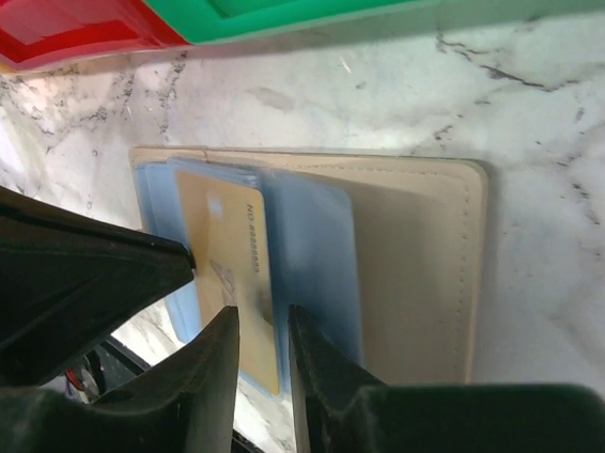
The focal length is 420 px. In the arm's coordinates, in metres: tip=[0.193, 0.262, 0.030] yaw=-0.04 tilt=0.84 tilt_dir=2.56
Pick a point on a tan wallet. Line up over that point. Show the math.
Tan wallet: at (418, 207)
Spot straight below the gripper: (275, 306)
Offset right in the image ≈ 0.045 m
Offset up in the image ≈ 0.047 m
Image right, in the arm's axes = (cos(yaw), sin(yaw)) = (cos(-0.04), sin(-0.04)) = (0.999, -0.040)
Image up, in the arm's axes = (-sin(yaw), cos(yaw)) = (0.040, 0.999)
Move = offset right · image right + offset up · image up = 0.045 · (0.999, -0.040) + 0.047 · (0.040, 0.999) = (0.047, 0.045) m
Target = tip + move = (0.193, 0.262) + (0.047, 0.045) = (0.240, 0.307) m
Length of the move = √(0.047² + 0.045²) = 0.065 m
Lined up already (within 0.02 m)? 0.065 ≥ 0.02, so no
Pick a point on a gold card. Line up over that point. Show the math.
Gold card: at (223, 213)
Spot straight below the gripper: (275, 306)
Offset right in the image ≈ -0.024 m
Offset up in the image ≈ 0.031 m
Image right, in the arm's axes = (cos(yaw), sin(yaw)) = (cos(-0.04), sin(-0.04)) = (0.999, -0.040)
Image up, in the arm's axes = (-sin(yaw), cos(yaw)) = (0.040, 0.999)
Move = offset right · image right + offset up · image up = -0.024 · (0.999, -0.040) + 0.031 · (0.040, 0.999) = (-0.023, 0.032) m
Target = tip + move = (0.193, 0.262) + (-0.023, 0.032) = (0.170, 0.294) m
Length of the move = √((-0.023)² + 0.032²) = 0.039 m
Lined up already (within 0.02 m)? 0.039 ≥ 0.02, so no
